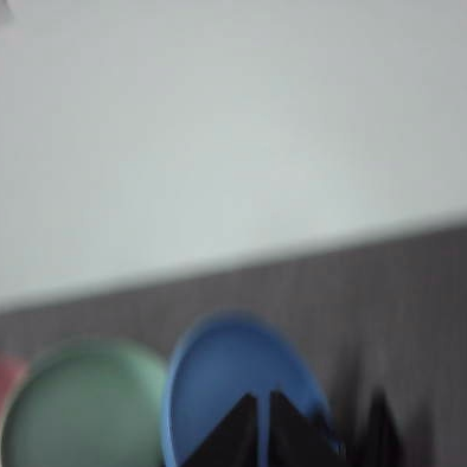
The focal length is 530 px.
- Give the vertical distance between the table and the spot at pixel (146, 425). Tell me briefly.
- Its height is 6.2 centimeters.
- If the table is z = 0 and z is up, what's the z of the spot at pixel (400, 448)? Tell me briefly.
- It's 0.0 centimeters up.
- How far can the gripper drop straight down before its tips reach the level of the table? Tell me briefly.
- The tips are 30.2 centimeters up.
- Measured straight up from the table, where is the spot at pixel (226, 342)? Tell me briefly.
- It's 14.8 centimeters up.
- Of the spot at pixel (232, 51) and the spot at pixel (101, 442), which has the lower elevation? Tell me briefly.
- The spot at pixel (101, 442) is lower.
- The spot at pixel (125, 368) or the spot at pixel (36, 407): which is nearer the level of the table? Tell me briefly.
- It's the spot at pixel (125, 368).
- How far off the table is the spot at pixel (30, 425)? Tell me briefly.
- Its height is 14.6 centimeters.
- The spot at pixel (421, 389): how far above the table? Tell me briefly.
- Its height is 0.0 centimeters.
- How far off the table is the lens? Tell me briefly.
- It's 38.8 centimeters up.
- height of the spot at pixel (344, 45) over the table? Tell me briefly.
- Its height is 25.3 centimeters.
